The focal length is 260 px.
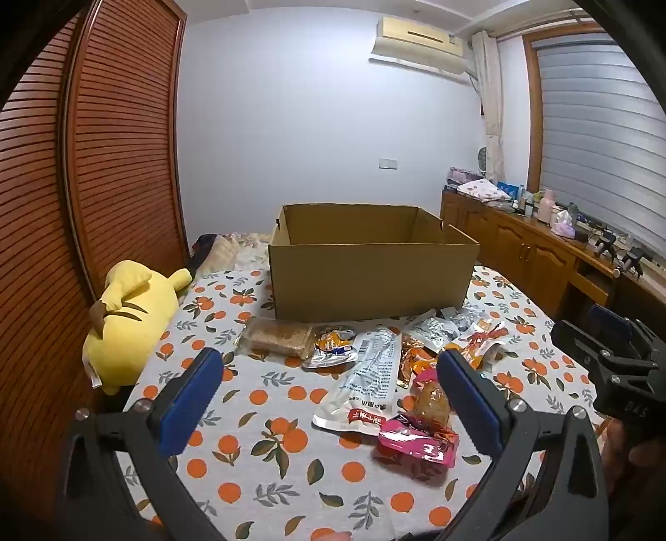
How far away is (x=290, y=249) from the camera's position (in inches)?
12.00

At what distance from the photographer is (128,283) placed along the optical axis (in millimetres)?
483

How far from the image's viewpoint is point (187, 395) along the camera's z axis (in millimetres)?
71

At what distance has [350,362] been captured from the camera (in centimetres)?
28.3

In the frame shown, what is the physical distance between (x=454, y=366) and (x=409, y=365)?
0.219 metres

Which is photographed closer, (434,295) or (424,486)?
(424,486)

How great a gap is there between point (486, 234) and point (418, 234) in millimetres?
1511

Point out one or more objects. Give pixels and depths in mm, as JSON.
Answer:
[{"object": "open cardboard box", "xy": [370, 274], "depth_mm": 336}, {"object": "yellow plush toy", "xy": [124, 325], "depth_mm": 388}, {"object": "orange-print bedsheet", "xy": [266, 470], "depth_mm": 172}, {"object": "long white pouch", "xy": [366, 382], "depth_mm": 255}]

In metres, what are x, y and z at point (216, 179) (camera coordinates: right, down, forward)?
(-0.984, -0.827, 1.931)

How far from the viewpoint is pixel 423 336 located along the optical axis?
328mm

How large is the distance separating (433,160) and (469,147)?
1.486 ft

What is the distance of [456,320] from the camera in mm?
350

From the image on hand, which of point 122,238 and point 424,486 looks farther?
point 122,238

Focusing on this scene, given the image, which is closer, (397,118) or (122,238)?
(122,238)

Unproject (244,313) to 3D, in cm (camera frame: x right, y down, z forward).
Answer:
(-13.7, 5.8, 38.3)

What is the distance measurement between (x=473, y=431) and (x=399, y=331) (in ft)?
0.957

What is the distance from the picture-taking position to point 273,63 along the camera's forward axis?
1528 millimetres

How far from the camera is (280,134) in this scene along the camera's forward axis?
184.0 cm
